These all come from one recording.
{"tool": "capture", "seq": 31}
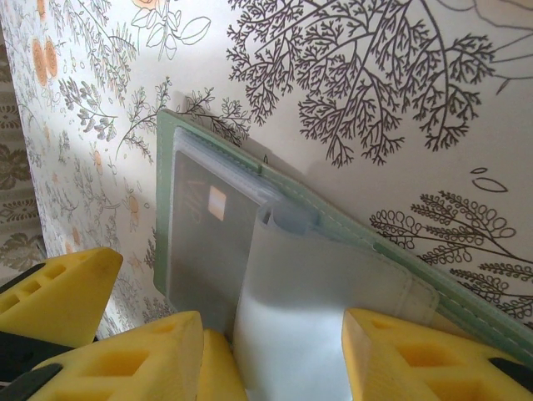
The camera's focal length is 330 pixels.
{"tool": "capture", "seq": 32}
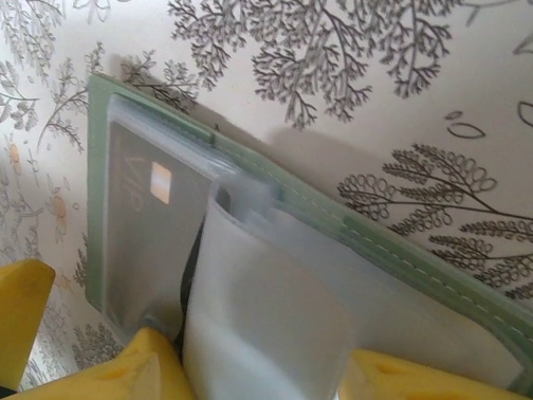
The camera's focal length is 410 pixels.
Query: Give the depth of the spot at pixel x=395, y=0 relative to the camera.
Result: 8.0 cm
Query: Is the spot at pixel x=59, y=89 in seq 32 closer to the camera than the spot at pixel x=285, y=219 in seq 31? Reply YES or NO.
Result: NO
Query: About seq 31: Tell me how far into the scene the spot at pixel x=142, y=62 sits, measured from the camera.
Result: 15.7 cm
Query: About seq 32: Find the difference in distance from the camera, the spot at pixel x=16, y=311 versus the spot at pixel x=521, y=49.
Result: 11.4 cm
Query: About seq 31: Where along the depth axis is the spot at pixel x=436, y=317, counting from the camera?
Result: 7.8 cm
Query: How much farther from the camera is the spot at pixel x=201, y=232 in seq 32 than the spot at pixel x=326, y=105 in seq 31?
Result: 2.2 cm
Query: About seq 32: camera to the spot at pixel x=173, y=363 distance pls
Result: 12.7 cm
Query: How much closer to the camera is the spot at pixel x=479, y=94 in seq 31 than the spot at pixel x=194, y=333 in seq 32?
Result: 5.3 cm
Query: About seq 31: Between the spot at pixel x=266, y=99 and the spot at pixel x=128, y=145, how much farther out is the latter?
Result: 8.3 cm
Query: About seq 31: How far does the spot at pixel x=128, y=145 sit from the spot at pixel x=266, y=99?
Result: 11.6 cm
